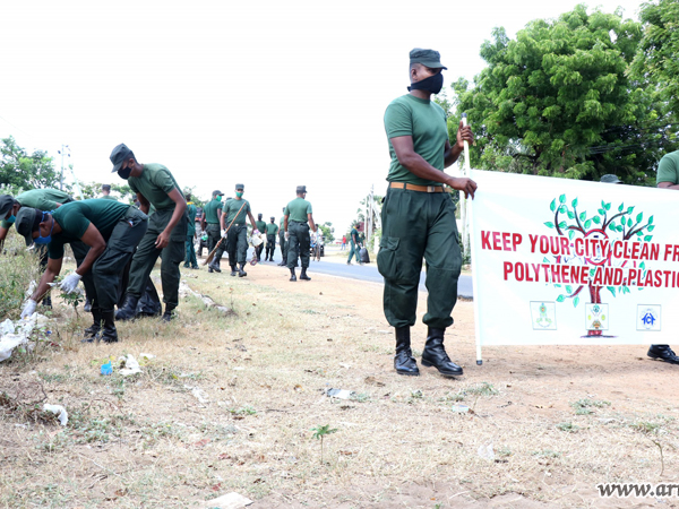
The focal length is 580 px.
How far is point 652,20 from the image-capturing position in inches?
620

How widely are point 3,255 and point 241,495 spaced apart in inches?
272

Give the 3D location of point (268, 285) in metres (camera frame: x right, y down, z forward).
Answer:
(-1.36, 0.60, 11.13)

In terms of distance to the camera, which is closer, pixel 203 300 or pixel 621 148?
pixel 203 300

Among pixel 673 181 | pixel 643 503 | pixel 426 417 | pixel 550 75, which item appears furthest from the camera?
pixel 550 75

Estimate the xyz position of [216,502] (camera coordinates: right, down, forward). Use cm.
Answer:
(-45, 90, 210)

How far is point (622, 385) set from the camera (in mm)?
3912

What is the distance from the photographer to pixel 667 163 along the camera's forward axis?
4.78 metres

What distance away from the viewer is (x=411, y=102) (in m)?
4.06

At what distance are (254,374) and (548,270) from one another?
227 centimetres

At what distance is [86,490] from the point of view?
7.13 feet

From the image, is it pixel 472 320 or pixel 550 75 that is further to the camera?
pixel 550 75

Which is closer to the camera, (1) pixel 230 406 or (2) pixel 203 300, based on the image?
(1) pixel 230 406

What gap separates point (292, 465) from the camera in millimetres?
2408

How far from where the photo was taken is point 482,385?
12.2 feet

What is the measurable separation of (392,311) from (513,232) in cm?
108

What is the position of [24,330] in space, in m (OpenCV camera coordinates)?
(-2.27, 0.55, 4.16)

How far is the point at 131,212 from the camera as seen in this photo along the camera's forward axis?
208 inches

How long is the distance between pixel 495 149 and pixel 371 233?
21361mm

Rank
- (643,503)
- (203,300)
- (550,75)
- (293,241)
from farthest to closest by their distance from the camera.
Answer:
(550,75) > (293,241) > (203,300) > (643,503)

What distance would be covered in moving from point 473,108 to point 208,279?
15565mm

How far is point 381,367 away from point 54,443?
7.66 ft

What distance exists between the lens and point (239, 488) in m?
2.21
